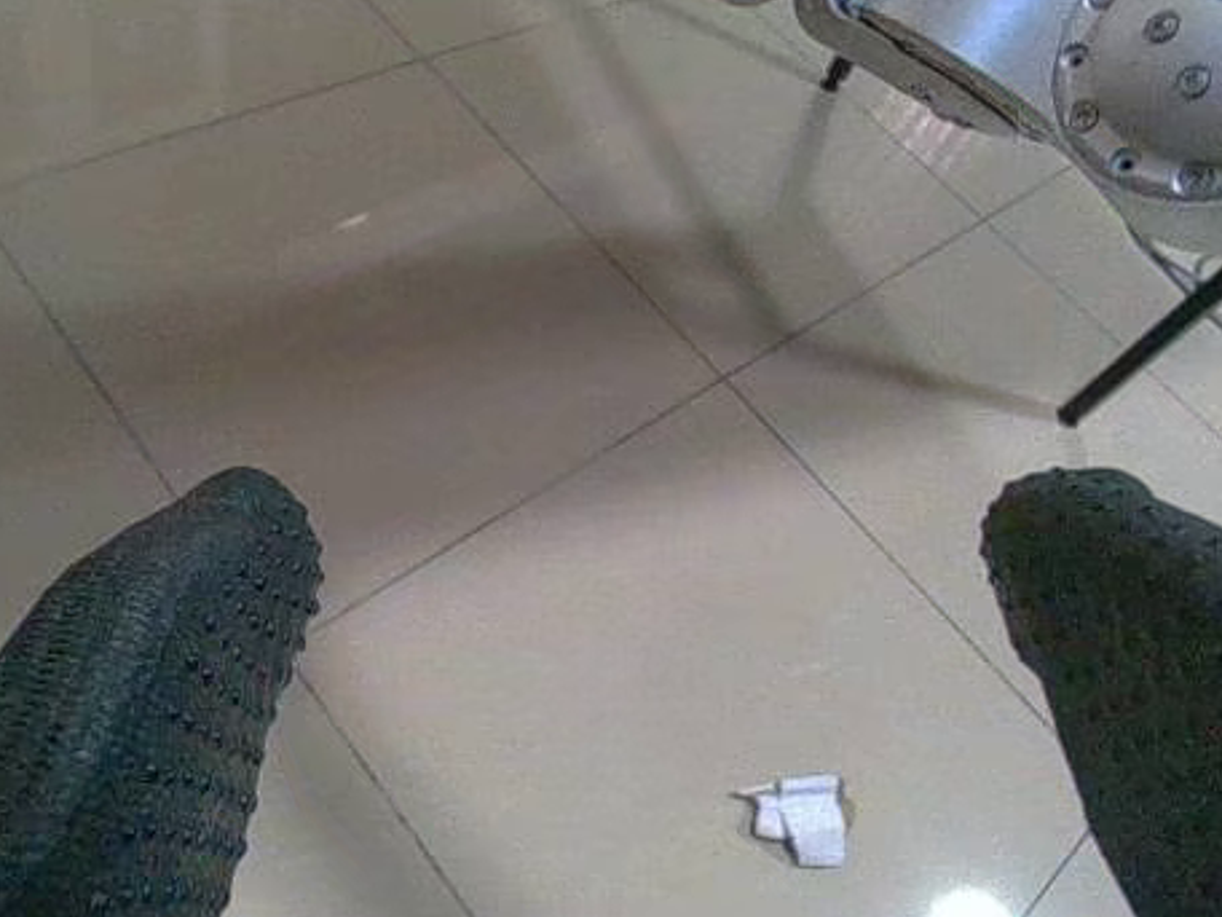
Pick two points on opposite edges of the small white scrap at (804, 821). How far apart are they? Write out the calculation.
Physical size: about 6.8 cm
Edge pixels: (754, 821), (842, 821)
Size in the image = 842 - 754 = 88 px
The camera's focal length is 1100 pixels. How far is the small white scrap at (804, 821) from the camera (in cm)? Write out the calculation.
Depth = focal length * physical size / size in the image = 1100 * 6.8 / 88 = 85.0 cm
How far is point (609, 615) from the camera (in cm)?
88.0
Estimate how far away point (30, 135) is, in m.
0.964
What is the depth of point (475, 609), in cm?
85.5
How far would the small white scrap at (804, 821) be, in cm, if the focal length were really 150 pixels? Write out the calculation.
Depth = focal length * physical size / size in the image = 150 * 6.8 / 88 = 11.6 cm
